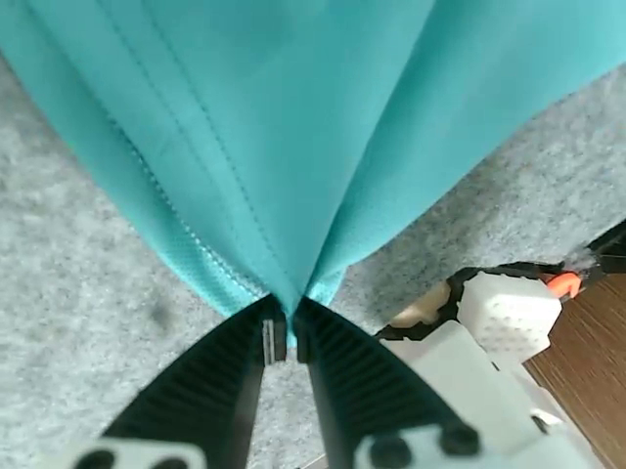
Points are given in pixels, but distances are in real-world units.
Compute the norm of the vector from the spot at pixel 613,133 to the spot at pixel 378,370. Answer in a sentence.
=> The spot at pixel 613,133 and the spot at pixel 378,370 are 14.3 centimeters apart.
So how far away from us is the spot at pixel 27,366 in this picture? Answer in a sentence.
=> From the viewpoint of this photo, the spot at pixel 27,366 is 14.8 centimeters away.
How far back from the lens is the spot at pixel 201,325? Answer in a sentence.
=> The distance between the lens and the spot at pixel 201,325 is 16.3 centimeters.
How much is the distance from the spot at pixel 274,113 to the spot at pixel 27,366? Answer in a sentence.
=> The spot at pixel 274,113 and the spot at pixel 27,366 are 11.9 centimeters apart.
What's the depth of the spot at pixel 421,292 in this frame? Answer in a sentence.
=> From the lens, the spot at pixel 421,292 is about 19.3 centimeters away.
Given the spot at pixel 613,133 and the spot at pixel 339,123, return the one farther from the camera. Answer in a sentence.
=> Ranking the spot at pixel 613,133 and the spot at pixel 339,123 by depth, the farther comes out as the spot at pixel 613,133.
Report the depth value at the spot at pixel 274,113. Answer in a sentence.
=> Along the camera's viewing axis, the spot at pixel 274,113 is 10.9 centimeters out.
